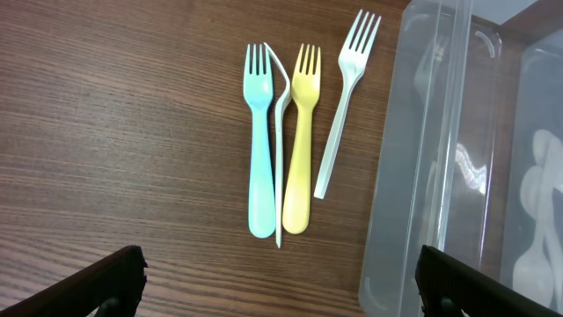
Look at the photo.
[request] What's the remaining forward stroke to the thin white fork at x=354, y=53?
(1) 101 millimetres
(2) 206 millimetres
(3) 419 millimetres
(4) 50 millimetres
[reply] (2)
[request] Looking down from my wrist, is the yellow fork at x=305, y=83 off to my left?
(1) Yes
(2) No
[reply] (2)
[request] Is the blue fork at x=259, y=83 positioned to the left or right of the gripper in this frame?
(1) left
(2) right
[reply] (1)
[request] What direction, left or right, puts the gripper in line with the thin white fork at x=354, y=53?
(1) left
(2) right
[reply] (2)
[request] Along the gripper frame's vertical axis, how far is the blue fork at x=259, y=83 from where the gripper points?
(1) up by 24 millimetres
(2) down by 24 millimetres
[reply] (1)
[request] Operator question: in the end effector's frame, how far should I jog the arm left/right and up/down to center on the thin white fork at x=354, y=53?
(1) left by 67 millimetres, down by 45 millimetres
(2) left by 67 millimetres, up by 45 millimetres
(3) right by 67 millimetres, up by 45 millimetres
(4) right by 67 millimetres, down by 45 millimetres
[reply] (3)
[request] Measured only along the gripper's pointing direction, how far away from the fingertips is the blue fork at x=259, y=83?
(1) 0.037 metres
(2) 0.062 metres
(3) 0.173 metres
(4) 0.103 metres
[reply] (3)
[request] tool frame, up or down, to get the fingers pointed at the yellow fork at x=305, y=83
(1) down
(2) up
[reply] (2)
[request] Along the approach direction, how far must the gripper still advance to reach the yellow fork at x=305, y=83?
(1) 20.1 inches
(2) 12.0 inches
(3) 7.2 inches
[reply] (3)
